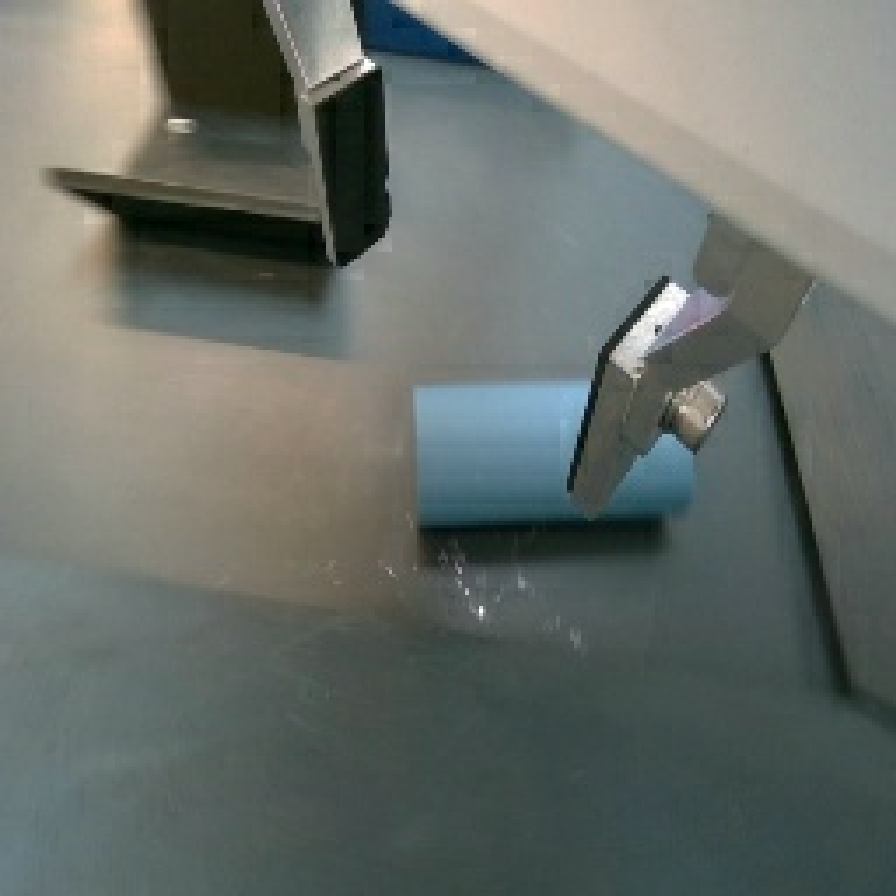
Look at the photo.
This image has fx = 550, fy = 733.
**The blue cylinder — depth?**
7.5 in

